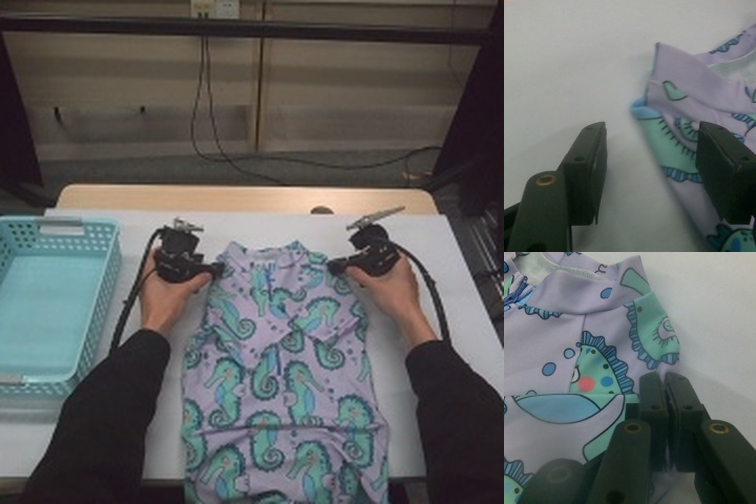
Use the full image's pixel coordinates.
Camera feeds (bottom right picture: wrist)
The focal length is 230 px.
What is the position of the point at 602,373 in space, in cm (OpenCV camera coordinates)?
(-1.2, -0.2, 10.0)

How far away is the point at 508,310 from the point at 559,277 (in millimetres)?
31

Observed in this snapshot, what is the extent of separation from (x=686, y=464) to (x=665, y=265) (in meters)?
0.128

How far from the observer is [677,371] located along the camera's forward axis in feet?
0.333

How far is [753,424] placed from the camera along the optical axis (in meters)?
0.099

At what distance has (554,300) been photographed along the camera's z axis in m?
0.117

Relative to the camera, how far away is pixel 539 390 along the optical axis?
0.100 meters

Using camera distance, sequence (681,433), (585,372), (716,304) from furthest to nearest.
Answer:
1. (716,304)
2. (585,372)
3. (681,433)

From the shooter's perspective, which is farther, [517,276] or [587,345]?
[517,276]

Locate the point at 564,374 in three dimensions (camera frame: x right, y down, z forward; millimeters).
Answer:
(-28, -2, 101)

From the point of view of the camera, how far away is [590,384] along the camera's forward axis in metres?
0.099

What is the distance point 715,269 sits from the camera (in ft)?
0.464

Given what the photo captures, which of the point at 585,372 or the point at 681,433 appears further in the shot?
the point at 585,372

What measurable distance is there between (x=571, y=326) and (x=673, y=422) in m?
0.068

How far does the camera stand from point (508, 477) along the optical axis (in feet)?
0.289

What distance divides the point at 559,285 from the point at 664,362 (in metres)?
0.069

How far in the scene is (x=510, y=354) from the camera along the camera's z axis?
0.109 m
